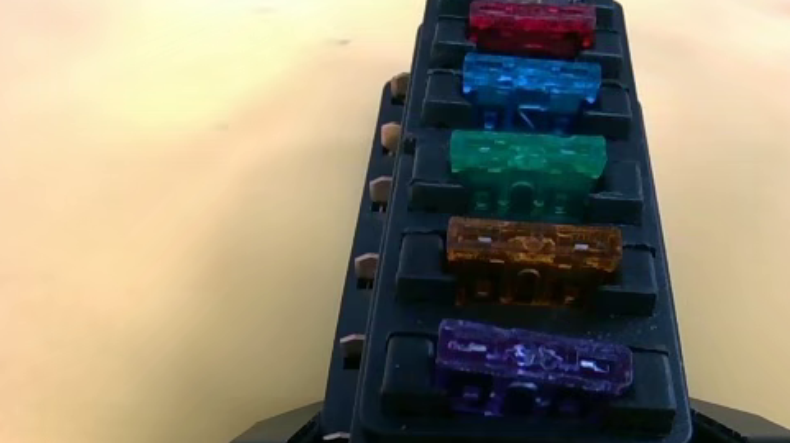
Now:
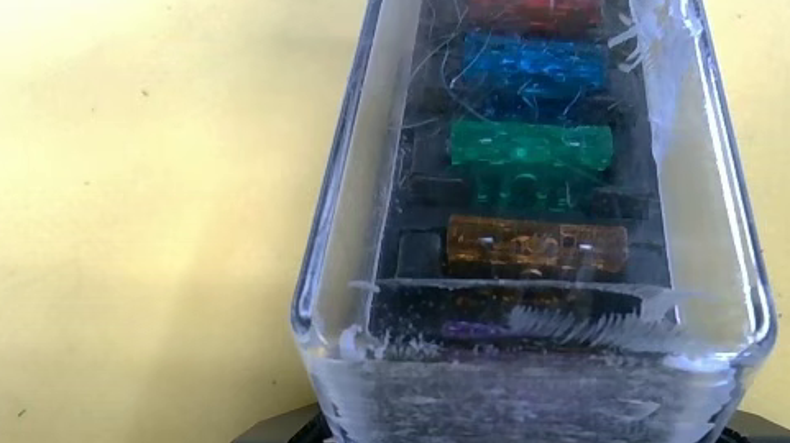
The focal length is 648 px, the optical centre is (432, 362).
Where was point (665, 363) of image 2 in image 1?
moved
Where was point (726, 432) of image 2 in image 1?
on the gripper
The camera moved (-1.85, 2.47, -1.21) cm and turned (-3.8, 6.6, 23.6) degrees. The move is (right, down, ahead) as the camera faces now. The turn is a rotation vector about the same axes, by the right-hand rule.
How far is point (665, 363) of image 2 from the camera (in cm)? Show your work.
In image 1: it moved, so can't triangulate
Estimated depth ≈ 5.6 cm
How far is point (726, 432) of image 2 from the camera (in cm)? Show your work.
In image 1: it moves with the camera, so can't triangulate
Estimated depth ≈ 7.3 cm
